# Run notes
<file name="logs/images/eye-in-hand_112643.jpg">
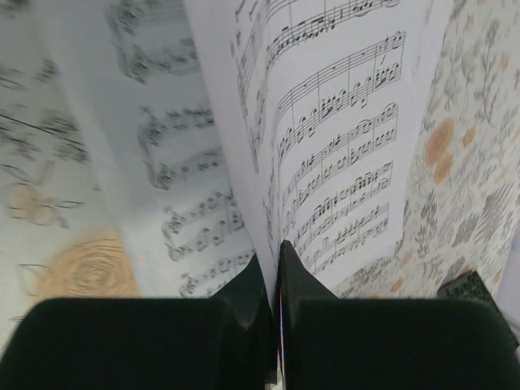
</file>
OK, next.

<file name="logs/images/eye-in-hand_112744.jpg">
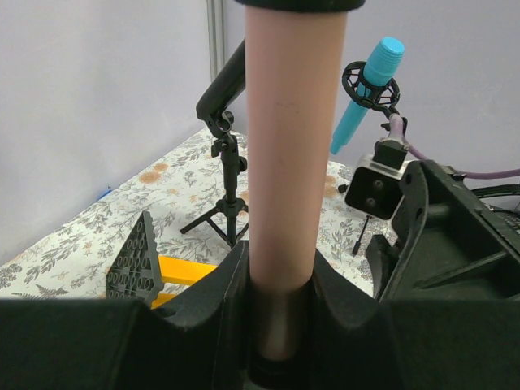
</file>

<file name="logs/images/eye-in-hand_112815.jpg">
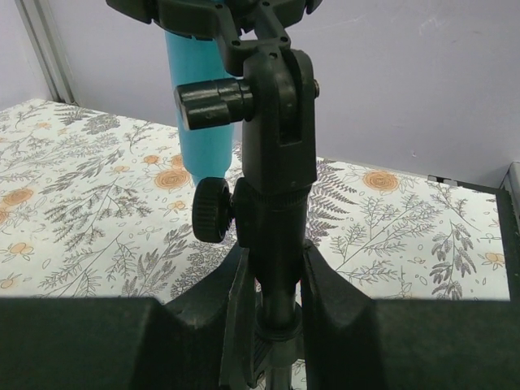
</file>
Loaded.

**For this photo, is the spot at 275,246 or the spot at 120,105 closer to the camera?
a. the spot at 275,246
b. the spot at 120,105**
a.

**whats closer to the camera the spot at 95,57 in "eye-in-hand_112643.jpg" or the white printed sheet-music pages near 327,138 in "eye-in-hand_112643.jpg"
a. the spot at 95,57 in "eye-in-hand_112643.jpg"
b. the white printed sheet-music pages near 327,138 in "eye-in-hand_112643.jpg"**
a.

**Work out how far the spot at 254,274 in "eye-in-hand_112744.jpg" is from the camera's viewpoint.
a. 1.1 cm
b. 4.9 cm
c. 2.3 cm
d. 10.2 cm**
d.

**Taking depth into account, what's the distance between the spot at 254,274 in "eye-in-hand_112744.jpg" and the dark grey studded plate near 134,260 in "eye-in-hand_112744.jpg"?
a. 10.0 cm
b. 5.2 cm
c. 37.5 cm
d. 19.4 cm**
c.

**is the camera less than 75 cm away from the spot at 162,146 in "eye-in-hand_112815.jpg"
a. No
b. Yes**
b.

